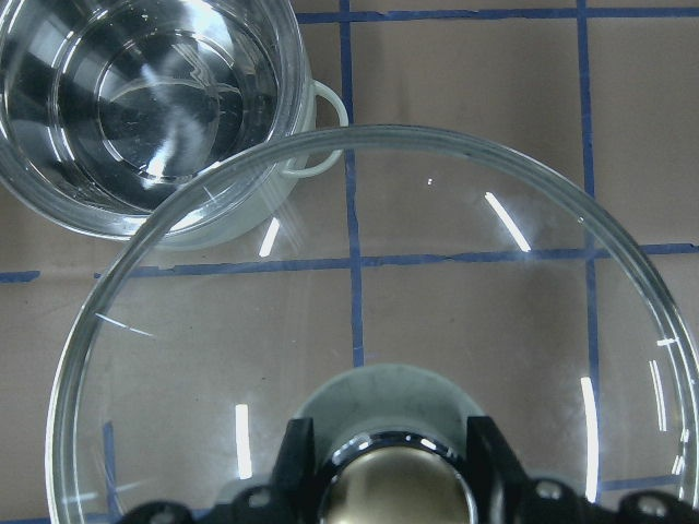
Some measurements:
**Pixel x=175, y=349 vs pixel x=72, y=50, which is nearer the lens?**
pixel x=72, y=50

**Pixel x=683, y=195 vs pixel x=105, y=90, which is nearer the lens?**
pixel x=105, y=90

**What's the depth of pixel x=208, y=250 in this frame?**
about 49.4cm

